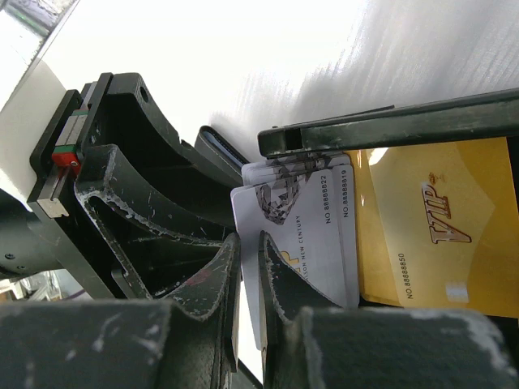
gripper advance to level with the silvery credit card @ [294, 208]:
1.5 cm
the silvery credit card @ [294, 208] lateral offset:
right: 2.1 cm
